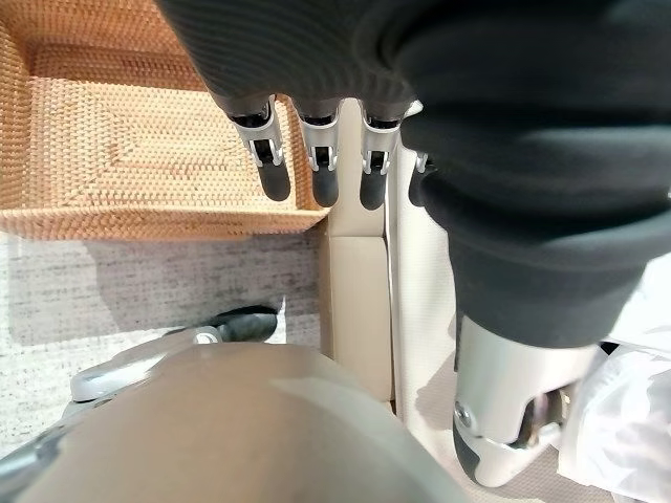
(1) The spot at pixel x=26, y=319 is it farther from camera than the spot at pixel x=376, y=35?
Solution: yes
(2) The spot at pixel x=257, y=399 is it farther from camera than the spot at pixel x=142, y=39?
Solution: no
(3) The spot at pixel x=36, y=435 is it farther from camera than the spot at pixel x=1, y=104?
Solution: yes
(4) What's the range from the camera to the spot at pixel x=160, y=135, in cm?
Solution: 45.8
